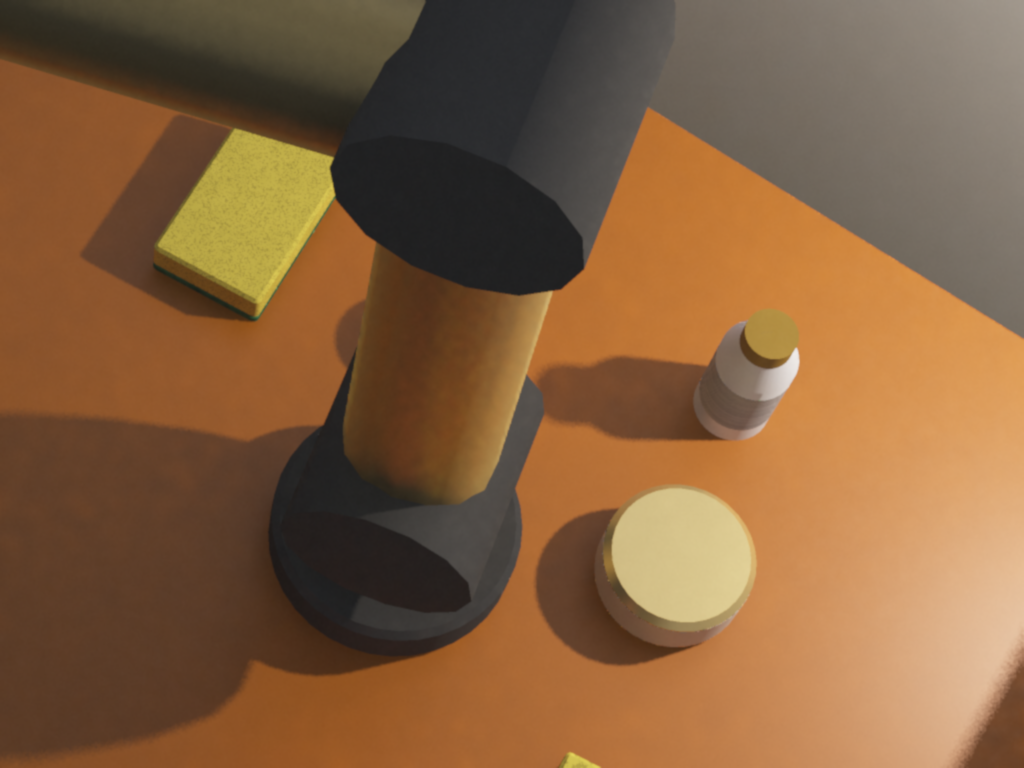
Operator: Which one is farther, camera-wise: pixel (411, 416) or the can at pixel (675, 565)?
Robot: the can at pixel (675, 565)
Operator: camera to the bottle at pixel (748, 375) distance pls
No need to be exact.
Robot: 1.5 m
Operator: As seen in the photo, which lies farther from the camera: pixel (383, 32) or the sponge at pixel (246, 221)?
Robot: the sponge at pixel (246, 221)
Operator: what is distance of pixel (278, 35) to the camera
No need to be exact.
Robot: 1.0 m
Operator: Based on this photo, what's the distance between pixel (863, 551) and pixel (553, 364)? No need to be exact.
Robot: 0.2 m
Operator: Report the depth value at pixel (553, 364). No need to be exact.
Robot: 1.5 m
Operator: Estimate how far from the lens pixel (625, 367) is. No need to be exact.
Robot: 1.5 m
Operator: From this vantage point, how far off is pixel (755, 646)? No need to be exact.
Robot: 1.5 m
